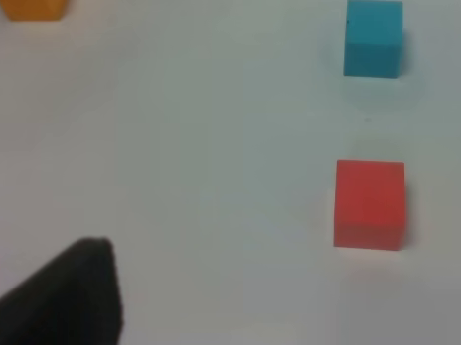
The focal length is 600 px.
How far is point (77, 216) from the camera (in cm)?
37.6
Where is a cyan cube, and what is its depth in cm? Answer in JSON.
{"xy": [374, 35], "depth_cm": 41.6}
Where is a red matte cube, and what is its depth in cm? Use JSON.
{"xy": [370, 210], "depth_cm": 34.3}
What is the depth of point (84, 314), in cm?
10.4
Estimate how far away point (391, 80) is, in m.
0.44
